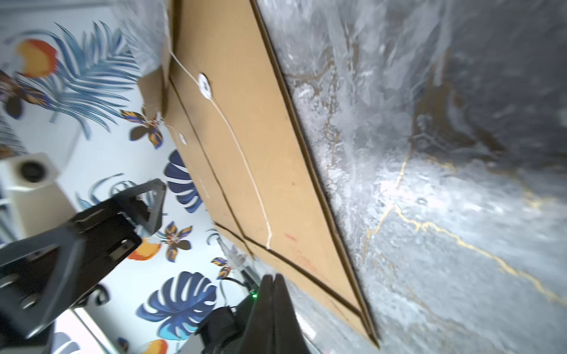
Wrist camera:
How far is the point at [112, 153] from where the picture was taken? Roughly is fine.
Relative to the camera, the point at [112, 153] sits at a depth of 0.55 meters.
What's the distance from my viewpoint to the point at [59, 31]? Roughly is fine.
From the viewpoint of this photo, the point at [59, 31] is 0.48 meters away.
I'd like the distance from the camera to the point at [165, 103]. Roughly is fine.
The camera sees the point at [165, 103] at a depth of 0.42 meters.
Assess if the point at [262, 26] is at a larger distance from the camera than the point at [143, 13]. True or false?
False
Give me the depth of the point at [316, 99]. Roughly is fine.
Looking through the camera, the point at [316, 99] is about 0.11 meters away.
